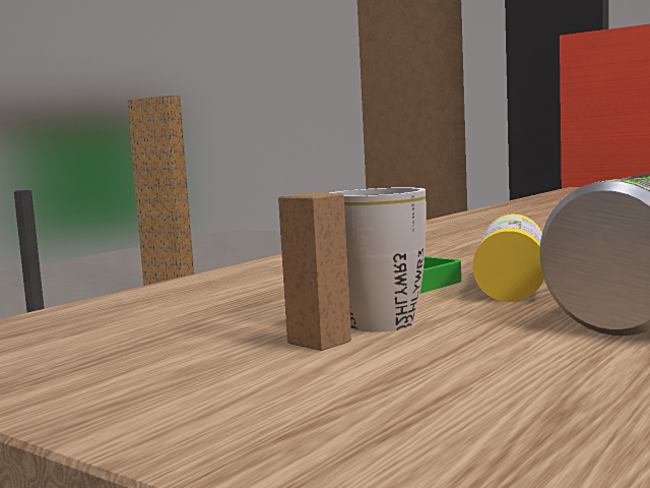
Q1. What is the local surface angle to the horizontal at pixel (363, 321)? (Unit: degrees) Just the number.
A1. 76

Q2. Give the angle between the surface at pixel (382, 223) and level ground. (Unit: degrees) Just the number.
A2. 88

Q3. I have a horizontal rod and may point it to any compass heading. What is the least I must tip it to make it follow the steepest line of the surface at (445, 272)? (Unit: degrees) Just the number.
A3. 90

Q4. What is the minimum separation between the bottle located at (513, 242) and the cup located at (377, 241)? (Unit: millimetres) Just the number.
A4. 48

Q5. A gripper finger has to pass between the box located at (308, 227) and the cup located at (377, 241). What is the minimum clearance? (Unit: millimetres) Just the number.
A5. 10

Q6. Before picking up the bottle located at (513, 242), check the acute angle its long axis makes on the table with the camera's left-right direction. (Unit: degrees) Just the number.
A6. 75

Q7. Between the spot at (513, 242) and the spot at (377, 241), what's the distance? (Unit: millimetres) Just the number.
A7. 103

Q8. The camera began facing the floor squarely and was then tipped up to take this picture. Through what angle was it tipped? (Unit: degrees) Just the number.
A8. 82

